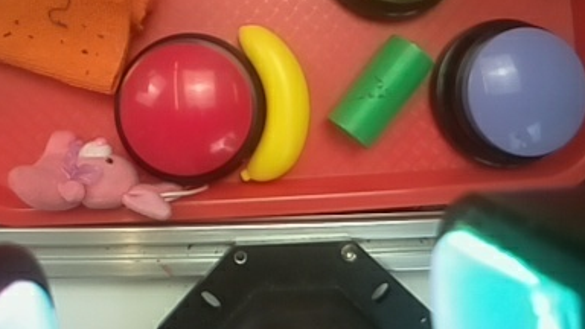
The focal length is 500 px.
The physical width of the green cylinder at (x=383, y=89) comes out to three centimetres.
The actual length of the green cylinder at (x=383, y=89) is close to six centimetres.
